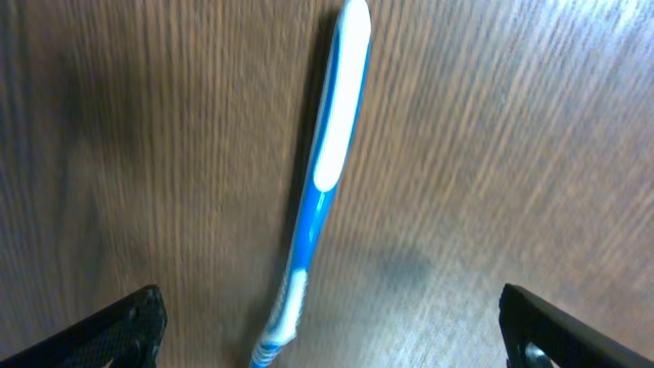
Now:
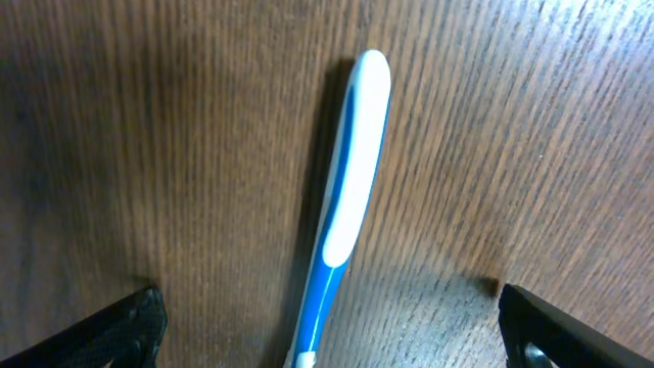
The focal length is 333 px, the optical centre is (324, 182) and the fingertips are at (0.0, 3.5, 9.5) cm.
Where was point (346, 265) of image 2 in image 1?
[333, 191]
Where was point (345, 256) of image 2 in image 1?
[332, 181]
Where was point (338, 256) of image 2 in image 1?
[326, 180]
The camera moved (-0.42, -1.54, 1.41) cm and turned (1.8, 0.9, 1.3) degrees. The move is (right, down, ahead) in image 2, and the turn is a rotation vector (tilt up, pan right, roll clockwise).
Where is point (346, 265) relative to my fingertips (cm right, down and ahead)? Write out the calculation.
In image 1: (333, 191)
Lens distortion: small
Without the rotation = (333, 191) rotated by (-1.8, -0.9, -1.3) degrees = (328, 201)
Shift in y = 201 − 265 = -64 px
Pixels from centre = 201 − 182 = 19 px
Depth = (focal length × move down − pixels from centre × move ahead) ÷ shift = (333 × (-1.54) − 19 × 1.41) ÷ (-64) = (-512.82 − 26.79) ÷ (-64) = -539.61 ÷ (-64) = 8.4 cm
Right of the camera = (x − centre x) × depth ÷ focal length = (346 − 324) × 8.4 ÷ 333 = 0.6 cm
Down from the camera = (y − centre y) × depth ÷ focal length = (265 − 182) × 8.4 ÷ 333 = 2.1 cm
From the fingertips = (right, down, depth) − fingertips = (0.6, 2.1, 8.4) − (0.0, 3.5, 9.5) = (0.6, -1.4, -1.1) cm
If I closed now, would that point be between the fingertips? maybe
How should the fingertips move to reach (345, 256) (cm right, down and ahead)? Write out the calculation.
In image 1: (332, 181)
Lens distortion: small
Without the rotation = (332, 181) rotated by (-1.8, -0.9, -1.3) degrees = (327, 191)
Shift in y = 191 − 256 = -65 px
Pixels from centre = 191 − 182 = 9 px
Depth = (focal length × move down − pixels from centre × move ahead) ÷ shift = (333 × (-1.54) − 9 × 1.41) ÷ (-65) = (-512.82 − 12.69) ÷ (-65) = -525.51 ÷ (-65) = 8.1 cm
Right of the camera = (x − centre x) × depth ÷ focal length = (345 − 324) × 8.1 ÷ 333 = 0.5 cm
Down from the camera = (y − centre y) × depth ÷ focal length = (256 − 182) × 8.1 ÷ 333 = 1.8 cm
From the fingertips = (right, down, depth) − fingertips = (0.5, 1.8, 8.1) − (0.0, 3.5, 9.5) = (0.5, -1.7, -1.4) cm
If I closed now, would that point be between the fingertips? no
